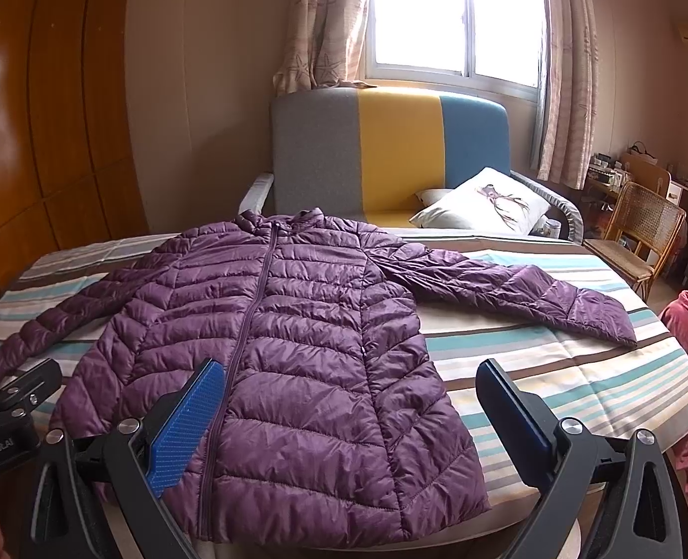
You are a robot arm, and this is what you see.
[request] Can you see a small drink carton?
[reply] No.
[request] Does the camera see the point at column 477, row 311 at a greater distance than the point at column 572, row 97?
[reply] No.
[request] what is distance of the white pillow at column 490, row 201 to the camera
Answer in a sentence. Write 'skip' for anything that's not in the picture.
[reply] It's roughly 35.0 inches from the lens.
